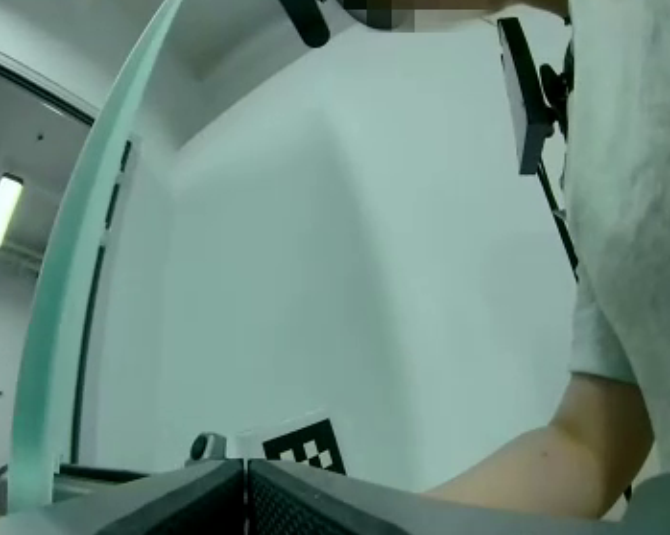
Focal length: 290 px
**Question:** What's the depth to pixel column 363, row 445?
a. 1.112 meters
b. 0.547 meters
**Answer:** b. 0.547 meters

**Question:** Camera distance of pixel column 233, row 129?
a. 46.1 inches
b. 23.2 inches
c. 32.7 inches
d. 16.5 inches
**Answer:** a. 46.1 inches

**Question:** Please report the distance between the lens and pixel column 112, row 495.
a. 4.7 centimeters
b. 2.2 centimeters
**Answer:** a. 4.7 centimeters

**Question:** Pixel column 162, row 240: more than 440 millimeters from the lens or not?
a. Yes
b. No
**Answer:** a. Yes

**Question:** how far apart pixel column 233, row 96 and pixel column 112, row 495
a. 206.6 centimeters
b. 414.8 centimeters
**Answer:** a. 206.6 centimeters

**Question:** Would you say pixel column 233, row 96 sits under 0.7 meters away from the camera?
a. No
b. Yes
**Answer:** a. No

